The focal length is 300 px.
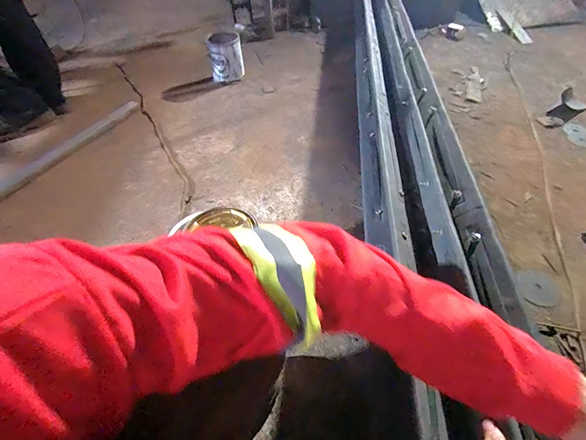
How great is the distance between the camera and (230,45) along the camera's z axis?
1.408 m

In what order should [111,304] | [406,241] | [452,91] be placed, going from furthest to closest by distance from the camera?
1. [452,91]
2. [406,241]
3. [111,304]

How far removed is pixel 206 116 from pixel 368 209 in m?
0.974

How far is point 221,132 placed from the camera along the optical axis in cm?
125.0

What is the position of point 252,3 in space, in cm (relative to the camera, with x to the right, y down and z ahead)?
(-25.4, -136.0, 187.4)

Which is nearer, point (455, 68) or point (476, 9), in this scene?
point (455, 68)

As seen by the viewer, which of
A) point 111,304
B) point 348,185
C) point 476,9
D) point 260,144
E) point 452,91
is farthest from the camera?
point 476,9

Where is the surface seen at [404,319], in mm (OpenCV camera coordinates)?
(86, 77, 231)

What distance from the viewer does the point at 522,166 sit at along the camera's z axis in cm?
103.0

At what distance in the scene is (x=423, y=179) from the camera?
22.52 inches

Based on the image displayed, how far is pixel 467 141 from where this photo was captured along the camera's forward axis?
1145 millimetres

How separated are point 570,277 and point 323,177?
71.5 centimetres

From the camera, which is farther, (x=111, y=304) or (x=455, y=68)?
(x=455, y=68)

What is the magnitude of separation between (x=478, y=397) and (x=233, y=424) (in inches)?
19.46

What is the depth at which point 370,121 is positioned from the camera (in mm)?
866

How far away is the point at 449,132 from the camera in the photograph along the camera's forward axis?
2.231ft

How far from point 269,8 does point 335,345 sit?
1.998 meters

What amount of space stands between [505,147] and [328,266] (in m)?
1.197

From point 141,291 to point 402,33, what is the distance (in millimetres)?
1295

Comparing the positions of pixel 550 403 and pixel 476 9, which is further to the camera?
pixel 476 9

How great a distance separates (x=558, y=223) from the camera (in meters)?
0.876

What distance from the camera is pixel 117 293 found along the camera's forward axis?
0.476ft

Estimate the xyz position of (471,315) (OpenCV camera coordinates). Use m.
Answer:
(0.142, 0.076, 0.238)
